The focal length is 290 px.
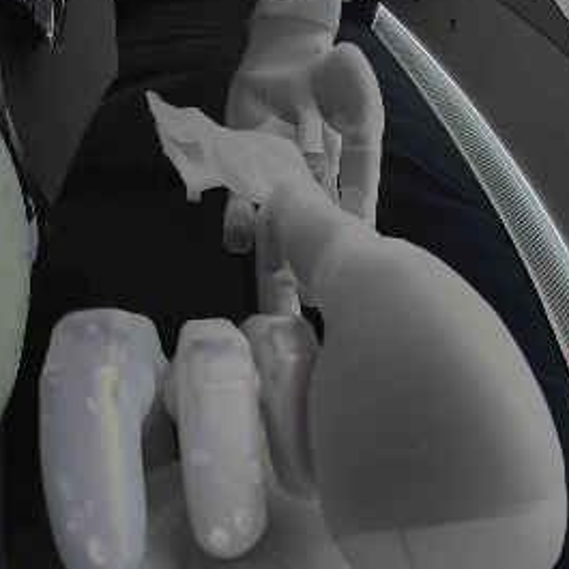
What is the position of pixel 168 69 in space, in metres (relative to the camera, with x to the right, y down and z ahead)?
(-0.555, -0.778, 1.154)

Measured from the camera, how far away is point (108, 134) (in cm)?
86.5

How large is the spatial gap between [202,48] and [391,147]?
106.1 centimetres

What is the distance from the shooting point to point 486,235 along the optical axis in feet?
3.20

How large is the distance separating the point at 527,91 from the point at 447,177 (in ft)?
2.04

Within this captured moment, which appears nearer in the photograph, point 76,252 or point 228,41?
point 76,252

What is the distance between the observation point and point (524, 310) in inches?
31.91

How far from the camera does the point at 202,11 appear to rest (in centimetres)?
163.1

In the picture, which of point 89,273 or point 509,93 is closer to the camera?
point 89,273

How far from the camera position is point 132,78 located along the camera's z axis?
42.22 inches

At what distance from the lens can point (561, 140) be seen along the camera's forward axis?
83.2 centimetres

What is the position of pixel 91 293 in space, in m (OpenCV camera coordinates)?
(-0.453, 0.013, 0.602)

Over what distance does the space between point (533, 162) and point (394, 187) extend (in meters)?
0.79

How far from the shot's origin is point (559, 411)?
622 millimetres

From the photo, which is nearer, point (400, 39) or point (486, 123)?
point (486, 123)

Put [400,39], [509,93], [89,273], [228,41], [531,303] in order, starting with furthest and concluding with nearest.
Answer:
[400,39], [228,41], [509,93], [531,303], [89,273]

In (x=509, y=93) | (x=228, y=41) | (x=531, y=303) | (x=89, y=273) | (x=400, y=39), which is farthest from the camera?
(x=400, y=39)

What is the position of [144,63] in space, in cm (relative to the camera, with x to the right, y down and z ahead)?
(-68.9, -82.7, 115.8)

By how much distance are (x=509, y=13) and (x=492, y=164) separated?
76.2 centimetres

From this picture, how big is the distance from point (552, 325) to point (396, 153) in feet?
2.89

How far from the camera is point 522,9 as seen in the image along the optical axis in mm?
916

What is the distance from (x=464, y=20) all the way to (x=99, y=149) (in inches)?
81.81

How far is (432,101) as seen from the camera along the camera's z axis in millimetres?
1583
